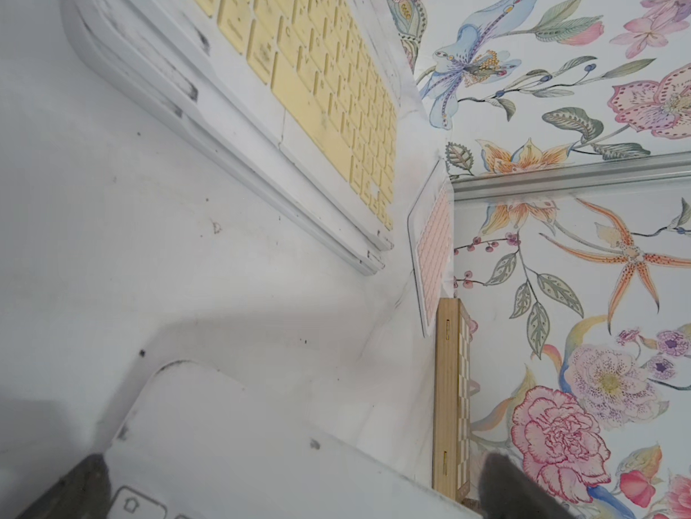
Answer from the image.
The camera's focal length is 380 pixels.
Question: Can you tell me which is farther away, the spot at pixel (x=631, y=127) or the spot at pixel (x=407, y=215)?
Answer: spot at pixel (x=631, y=127)

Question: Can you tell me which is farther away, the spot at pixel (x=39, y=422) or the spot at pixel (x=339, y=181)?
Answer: spot at pixel (x=339, y=181)

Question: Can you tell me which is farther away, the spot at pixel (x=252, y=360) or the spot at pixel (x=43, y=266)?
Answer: spot at pixel (x=252, y=360)

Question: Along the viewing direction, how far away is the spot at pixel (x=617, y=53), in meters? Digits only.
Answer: 0.51

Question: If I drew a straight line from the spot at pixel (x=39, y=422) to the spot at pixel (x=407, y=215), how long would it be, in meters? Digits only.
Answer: 0.37

